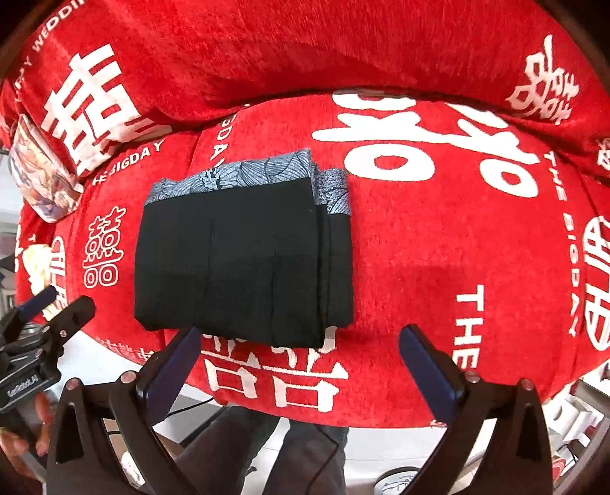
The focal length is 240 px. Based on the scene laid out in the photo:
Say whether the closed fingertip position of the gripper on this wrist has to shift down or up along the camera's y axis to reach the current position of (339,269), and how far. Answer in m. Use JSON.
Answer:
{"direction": "up", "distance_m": 0.027}

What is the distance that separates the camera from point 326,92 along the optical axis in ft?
1.013

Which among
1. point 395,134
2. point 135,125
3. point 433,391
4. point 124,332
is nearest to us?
point 433,391

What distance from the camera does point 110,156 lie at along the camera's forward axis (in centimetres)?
41.3

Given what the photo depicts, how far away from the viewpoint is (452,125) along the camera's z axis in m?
0.255

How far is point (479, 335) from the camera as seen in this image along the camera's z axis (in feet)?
0.695

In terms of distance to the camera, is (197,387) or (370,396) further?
(197,387)

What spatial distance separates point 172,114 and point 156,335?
0.400 meters

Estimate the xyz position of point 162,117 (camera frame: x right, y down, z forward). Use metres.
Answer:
(-0.257, -0.269, 0.329)

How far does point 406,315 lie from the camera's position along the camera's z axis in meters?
0.238

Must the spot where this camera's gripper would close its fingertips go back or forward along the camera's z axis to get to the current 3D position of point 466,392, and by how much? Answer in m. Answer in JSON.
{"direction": "back", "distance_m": 0.073}

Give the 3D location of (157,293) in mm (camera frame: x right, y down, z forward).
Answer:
(-175, 42, 251)

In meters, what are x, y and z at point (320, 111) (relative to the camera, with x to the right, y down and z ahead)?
(0.033, -0.228, 0.309)

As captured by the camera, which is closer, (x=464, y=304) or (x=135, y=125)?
(x=464, y=304)

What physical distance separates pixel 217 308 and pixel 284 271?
0.080 meters

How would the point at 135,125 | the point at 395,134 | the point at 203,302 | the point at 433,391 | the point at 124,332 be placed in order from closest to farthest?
the point at 433,391, the point at 203,302, the point at 395,134, the point at 135,125, the point at 124,332

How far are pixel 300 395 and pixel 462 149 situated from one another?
40.7 cm

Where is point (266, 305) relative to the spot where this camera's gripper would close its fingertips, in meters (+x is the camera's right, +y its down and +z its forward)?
(-0.030, 0.005, 0.077)

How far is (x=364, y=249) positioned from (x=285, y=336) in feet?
0.429

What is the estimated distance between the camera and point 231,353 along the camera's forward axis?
29.1 centimetres

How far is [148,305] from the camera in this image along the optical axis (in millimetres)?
258

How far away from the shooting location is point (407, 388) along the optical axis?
9.07 inches

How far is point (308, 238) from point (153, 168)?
1.288 feet

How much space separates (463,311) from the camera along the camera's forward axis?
0.221m

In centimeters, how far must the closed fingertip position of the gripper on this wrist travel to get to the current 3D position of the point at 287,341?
8.3

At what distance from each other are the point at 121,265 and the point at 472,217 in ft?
1.922

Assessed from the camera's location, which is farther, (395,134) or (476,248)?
(395,134)
